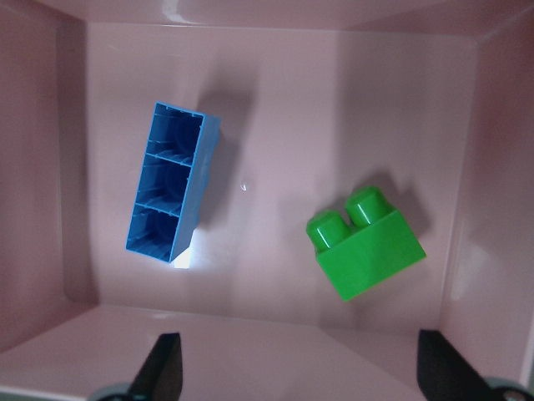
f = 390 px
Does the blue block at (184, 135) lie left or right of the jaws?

left

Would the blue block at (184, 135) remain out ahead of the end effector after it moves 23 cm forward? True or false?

false

